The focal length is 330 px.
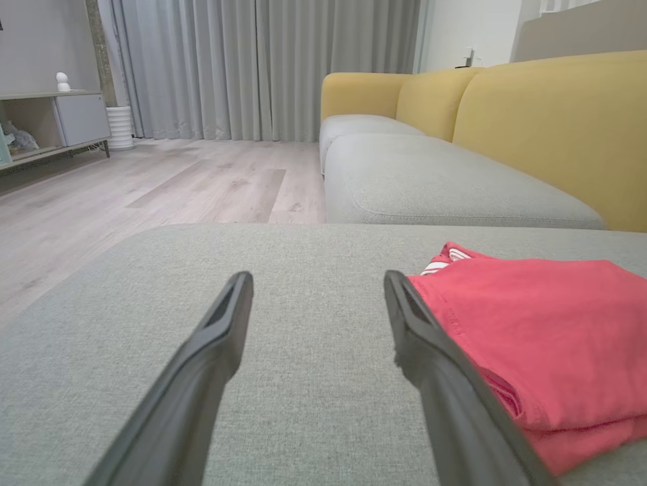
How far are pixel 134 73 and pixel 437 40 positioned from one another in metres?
2.907

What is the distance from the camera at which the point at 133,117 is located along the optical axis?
3470 millimetres

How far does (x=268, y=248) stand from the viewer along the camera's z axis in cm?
38.8

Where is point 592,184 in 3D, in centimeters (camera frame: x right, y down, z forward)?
(63.0, -13.7, 76.5)

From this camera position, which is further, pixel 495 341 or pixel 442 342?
pixel 495 341

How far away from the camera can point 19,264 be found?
1058mm

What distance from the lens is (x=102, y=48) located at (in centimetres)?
265.4

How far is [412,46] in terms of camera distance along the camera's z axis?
10.781ft

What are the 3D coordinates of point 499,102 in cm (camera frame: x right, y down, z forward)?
(63.9, -51.0, 120.9)

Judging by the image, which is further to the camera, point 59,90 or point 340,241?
point 59,90

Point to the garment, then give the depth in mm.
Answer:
(561, 332), 213 mm

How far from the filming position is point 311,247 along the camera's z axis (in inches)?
15.38

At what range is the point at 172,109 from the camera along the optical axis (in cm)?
345.9

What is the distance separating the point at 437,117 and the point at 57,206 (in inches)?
78.13

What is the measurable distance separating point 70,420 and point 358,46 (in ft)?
12.243

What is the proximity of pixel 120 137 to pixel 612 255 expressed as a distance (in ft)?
11.052

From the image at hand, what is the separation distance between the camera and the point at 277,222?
1468 millimetres

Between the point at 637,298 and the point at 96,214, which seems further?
the point at 96,214

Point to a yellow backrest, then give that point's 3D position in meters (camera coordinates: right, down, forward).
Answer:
(614, 128), at (0.641, -0.252, 0.715)
